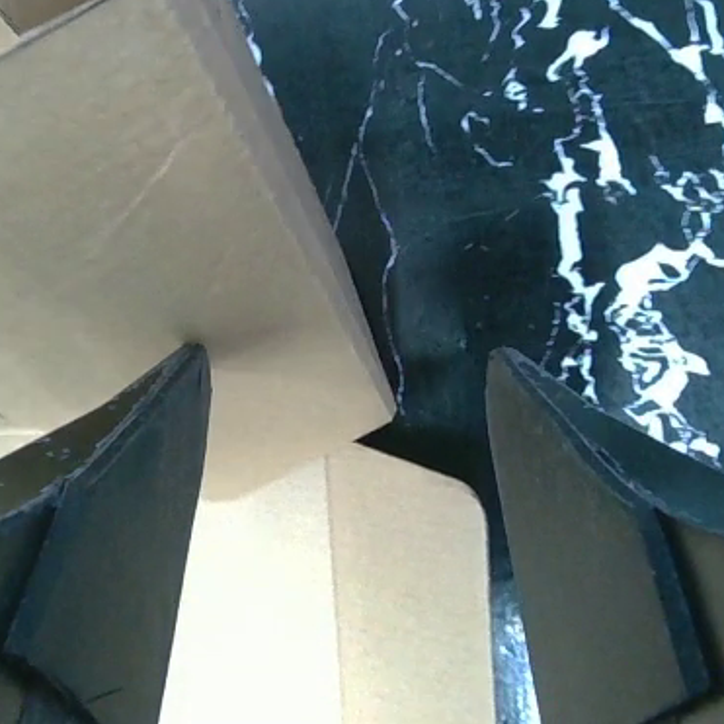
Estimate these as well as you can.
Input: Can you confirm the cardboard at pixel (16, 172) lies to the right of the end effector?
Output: no
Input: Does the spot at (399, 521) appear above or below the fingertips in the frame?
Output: below
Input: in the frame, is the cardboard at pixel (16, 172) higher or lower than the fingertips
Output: higher
